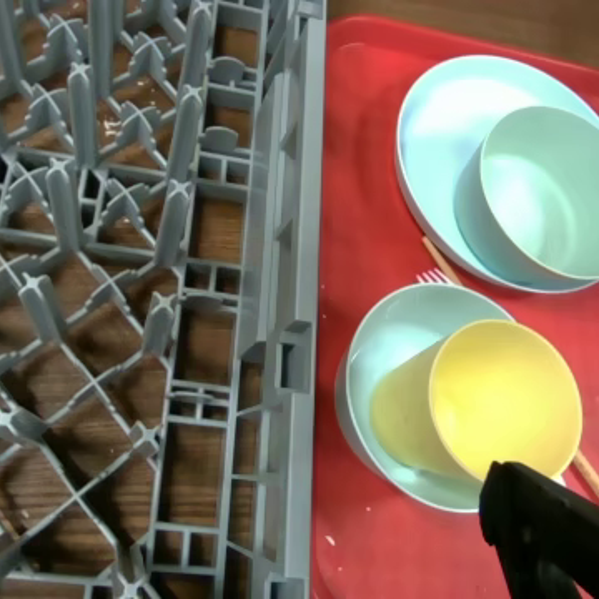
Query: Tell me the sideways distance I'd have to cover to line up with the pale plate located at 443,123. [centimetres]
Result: 15.6 centimetres to the right.
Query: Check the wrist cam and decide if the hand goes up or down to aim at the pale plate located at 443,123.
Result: Up.
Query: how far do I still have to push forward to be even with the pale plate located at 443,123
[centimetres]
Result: 33.5 centimetres.
